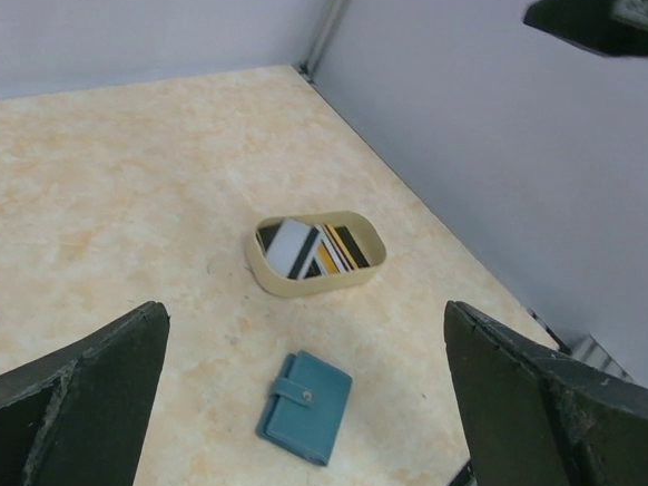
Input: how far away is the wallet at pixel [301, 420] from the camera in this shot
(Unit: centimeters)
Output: Maybe 49.4 cm.
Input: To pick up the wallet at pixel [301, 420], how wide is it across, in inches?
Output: The wallet at pixel [301, 420]: about 3.2 in.
